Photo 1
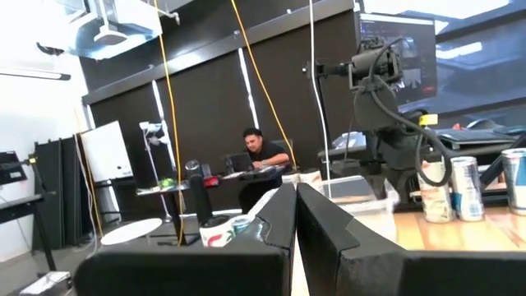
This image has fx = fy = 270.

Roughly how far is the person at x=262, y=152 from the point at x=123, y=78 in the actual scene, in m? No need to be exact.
2.7
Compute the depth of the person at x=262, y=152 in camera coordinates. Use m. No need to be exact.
2.9
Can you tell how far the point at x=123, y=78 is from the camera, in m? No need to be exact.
4.1
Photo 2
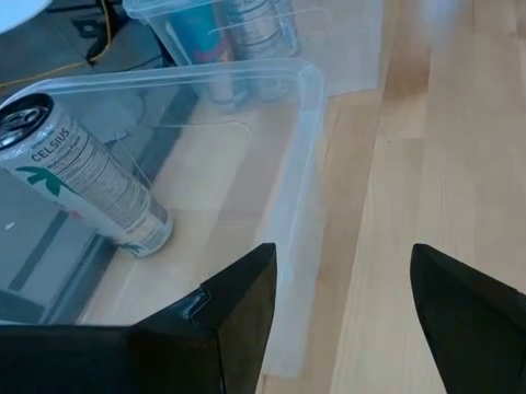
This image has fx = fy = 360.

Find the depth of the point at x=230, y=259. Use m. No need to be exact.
0.3
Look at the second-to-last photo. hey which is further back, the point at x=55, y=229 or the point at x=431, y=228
point at x=55, y=229
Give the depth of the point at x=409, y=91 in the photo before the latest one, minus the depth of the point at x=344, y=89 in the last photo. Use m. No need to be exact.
0.8
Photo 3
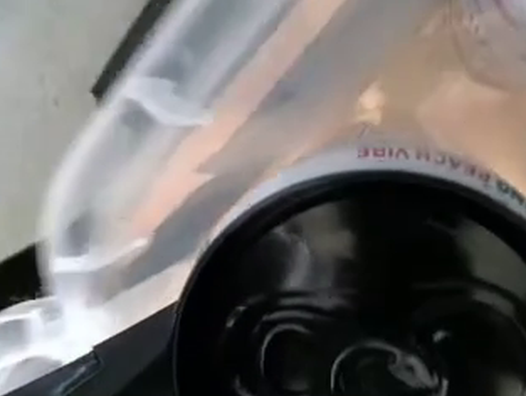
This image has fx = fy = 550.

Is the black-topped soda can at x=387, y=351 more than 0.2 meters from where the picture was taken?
No.
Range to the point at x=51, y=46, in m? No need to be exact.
1.1
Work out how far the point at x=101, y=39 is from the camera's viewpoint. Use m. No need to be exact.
1.1
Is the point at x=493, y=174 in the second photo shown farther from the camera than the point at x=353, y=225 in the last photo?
Yes.
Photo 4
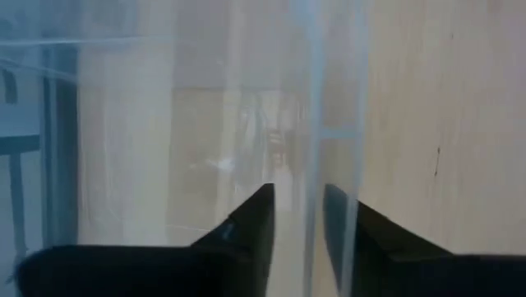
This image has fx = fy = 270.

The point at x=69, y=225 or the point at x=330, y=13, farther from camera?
point at x=69, y=225
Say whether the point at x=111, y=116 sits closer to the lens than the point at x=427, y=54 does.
No.
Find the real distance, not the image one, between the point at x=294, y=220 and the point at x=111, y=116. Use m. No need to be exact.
0.2
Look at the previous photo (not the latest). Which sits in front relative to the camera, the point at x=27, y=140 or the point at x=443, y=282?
point at x=443, y=282
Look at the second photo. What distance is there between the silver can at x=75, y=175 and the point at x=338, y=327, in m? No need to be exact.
0.2
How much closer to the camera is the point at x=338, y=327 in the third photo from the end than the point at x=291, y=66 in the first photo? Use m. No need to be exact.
2.9
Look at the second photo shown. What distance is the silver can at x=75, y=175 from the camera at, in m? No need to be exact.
0.3
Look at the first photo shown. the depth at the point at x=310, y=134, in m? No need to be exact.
3.1
